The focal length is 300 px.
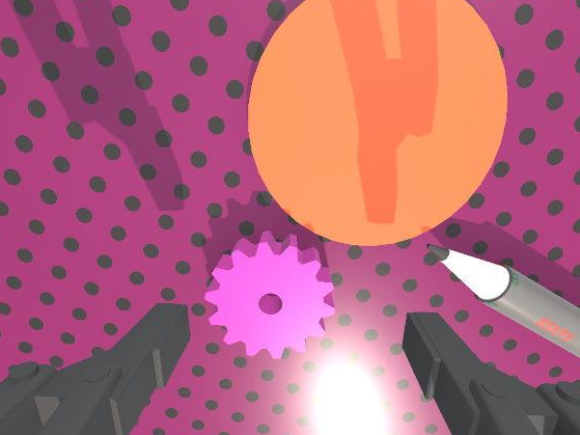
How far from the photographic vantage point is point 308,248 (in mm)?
118

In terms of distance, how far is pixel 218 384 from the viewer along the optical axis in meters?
0.14

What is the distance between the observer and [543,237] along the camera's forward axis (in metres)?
0.12

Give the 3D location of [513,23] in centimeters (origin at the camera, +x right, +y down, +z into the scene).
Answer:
(7.2, -6.2, 9.9)

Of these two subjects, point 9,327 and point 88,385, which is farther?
point 9,327

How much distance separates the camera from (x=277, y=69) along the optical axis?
0.10 meters

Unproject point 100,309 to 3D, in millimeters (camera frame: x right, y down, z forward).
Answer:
(-78, 38, 126)

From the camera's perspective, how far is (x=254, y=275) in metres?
0.11

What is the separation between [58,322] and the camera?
127mm

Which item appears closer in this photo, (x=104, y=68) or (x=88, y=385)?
(x=88, y=385)

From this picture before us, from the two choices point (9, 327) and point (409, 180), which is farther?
point (9, 327)

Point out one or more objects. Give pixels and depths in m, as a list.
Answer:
- marker [540, 309]: 0.106 m
- gear [270, 313]: 0.112 m
- coaster [378, 108]: 0.101 m

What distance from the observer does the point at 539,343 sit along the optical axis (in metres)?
0.13

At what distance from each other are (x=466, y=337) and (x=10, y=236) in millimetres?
188

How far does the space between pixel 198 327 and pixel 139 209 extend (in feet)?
0.18

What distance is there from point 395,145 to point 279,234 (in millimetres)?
52

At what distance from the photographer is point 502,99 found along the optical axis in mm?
100

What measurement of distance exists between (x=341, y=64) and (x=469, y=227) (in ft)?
0.25
